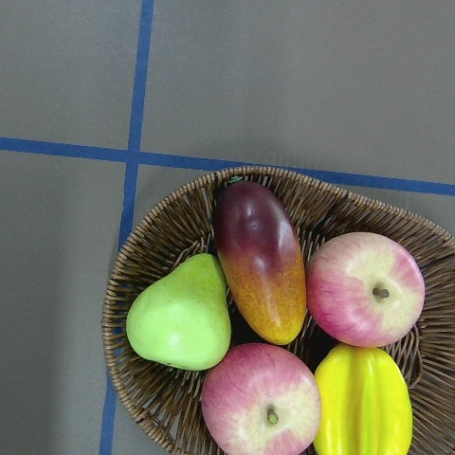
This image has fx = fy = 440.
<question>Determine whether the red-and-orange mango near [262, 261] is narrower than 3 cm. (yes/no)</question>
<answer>No.</answer>
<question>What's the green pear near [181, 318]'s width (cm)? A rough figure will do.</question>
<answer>7 cm.</answer>
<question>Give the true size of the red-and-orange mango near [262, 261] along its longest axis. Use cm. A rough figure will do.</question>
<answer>12 cm.</answer>
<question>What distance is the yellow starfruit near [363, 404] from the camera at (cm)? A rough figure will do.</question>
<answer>31 cm.</answer>
